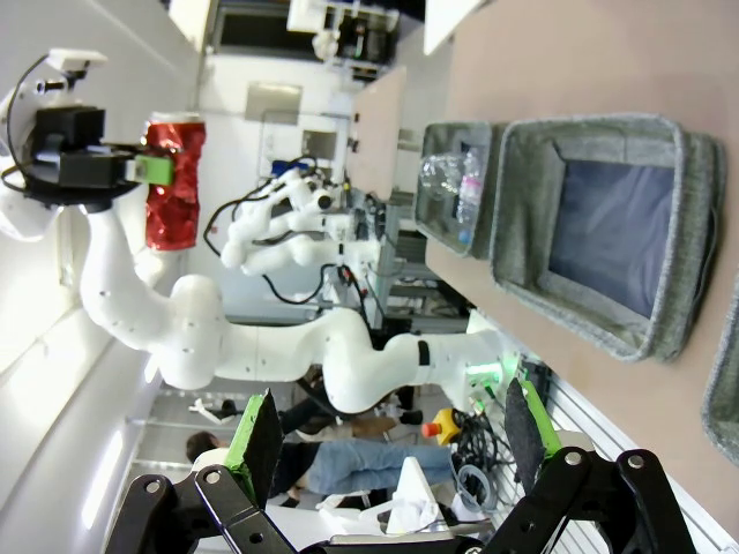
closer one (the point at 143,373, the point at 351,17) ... point at 143,373
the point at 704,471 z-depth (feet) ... 0.9
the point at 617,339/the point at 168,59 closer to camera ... point at 617,339
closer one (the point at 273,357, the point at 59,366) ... point at 273,357
